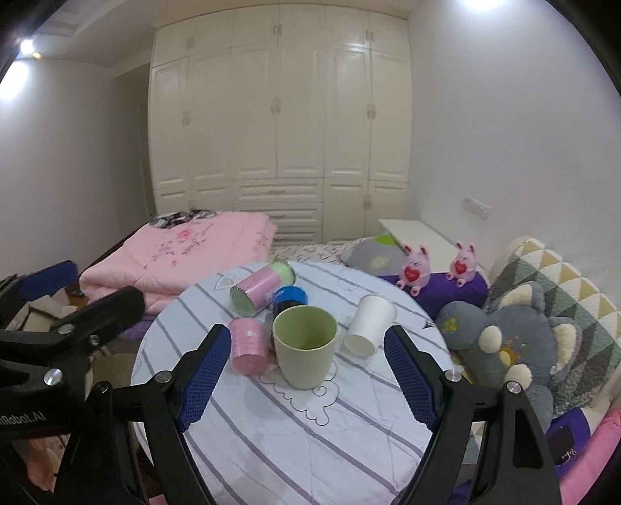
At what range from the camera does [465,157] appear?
44.72 inches

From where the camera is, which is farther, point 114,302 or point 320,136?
point 320,136

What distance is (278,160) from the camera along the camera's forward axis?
72.98 inches

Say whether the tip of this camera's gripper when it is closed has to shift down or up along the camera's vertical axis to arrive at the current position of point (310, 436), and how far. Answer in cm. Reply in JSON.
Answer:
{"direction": "down", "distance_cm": 17.0}

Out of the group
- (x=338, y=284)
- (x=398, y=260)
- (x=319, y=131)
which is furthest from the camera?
(x=319, y=131)

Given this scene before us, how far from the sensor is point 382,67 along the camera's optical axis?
1463 millimetres

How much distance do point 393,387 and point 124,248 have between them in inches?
56.71

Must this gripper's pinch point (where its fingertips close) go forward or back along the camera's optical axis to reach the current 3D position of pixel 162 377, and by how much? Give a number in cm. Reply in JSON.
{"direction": "back", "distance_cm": 5.9}

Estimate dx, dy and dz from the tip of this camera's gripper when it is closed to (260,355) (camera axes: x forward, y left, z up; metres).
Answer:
(0.177, 0.063, -0.085)

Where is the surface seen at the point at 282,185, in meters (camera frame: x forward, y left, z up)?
(1.954, 0.202, 0.690)

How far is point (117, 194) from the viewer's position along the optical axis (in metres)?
2.385

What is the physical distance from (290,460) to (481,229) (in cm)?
140.7

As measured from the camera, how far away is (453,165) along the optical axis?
127.2 centimetres

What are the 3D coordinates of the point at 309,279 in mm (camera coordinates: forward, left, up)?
(556, -7, -31)

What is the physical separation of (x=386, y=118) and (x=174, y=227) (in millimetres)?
1880

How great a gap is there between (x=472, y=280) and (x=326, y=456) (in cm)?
85.8

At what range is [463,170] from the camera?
1.181 metres

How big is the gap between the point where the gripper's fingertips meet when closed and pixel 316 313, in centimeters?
17.7

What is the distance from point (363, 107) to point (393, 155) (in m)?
0.507

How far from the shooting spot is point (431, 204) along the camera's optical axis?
5.349ft

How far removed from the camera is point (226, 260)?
1045mm

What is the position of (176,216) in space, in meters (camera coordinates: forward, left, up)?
(1.441, 0.887, 0.336)

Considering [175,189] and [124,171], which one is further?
[124,171]

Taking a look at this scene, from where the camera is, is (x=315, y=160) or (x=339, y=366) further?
(x=315, y=160)

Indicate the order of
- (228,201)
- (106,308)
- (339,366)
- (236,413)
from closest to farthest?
(106,308) < (236,413) < (339,366) < (228,201)

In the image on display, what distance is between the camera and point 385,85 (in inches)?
61.11

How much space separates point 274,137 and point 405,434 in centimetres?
202.7
